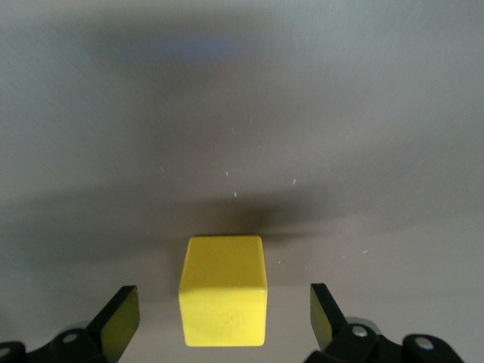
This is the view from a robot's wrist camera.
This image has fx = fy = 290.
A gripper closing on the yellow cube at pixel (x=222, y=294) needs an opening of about 5 centimetres.
